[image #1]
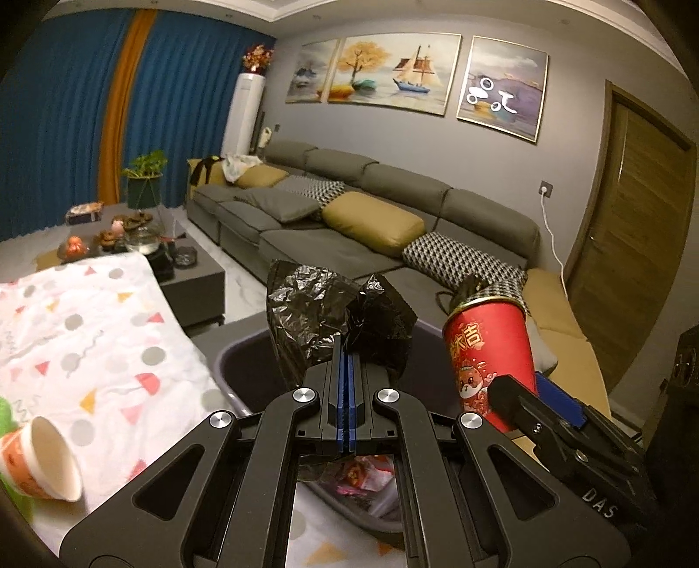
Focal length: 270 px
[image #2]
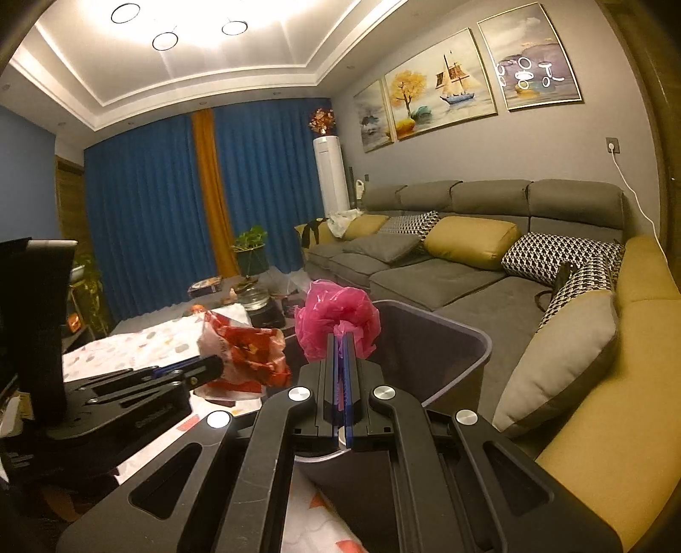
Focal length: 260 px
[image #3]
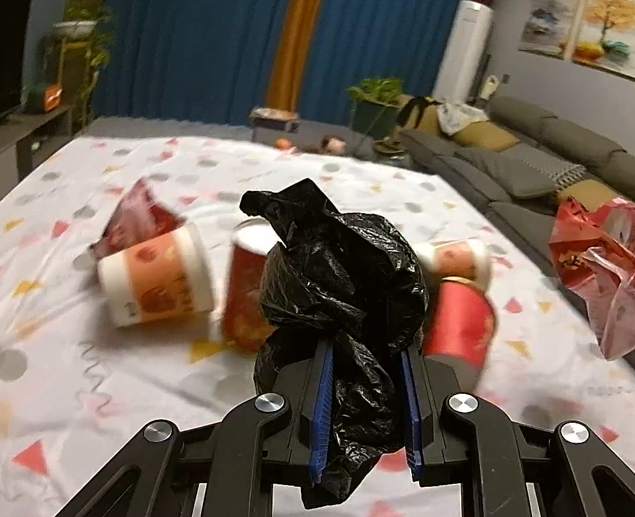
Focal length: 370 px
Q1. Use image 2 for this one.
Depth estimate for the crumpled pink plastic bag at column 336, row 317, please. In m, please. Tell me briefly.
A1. I'd estimate 0.16 m.

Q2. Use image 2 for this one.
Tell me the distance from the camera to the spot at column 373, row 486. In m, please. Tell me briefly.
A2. It's 0.17 m away.

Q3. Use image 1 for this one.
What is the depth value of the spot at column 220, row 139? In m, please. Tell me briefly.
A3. Somewhere near 2.66 m.

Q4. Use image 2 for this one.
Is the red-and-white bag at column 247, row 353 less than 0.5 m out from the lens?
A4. Yes

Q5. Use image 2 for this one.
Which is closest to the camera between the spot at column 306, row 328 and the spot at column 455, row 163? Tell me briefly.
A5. The spot at column 306, row 328 is closer.

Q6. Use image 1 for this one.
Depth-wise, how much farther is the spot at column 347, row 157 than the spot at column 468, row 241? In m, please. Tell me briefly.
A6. Roughly 0.47 m.

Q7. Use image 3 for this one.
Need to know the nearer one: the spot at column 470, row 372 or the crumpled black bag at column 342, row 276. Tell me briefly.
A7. The crumpled black bag at column 342, row 276 is nearer.

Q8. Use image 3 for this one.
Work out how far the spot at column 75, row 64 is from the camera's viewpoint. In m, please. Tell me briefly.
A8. It's 1.61 m away.

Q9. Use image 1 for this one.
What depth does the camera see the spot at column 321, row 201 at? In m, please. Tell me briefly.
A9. Around 1.76 m.

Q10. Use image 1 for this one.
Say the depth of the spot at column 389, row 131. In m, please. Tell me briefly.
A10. I'd say 1.85 m.

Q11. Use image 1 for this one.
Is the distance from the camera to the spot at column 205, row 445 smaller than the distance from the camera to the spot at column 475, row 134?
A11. Yes

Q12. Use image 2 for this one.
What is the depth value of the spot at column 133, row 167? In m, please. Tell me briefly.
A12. Close to 2.28 m.

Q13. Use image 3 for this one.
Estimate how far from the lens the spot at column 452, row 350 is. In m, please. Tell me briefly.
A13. 0.23 m.

